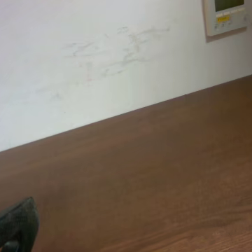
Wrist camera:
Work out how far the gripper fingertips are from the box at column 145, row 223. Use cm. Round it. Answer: 23
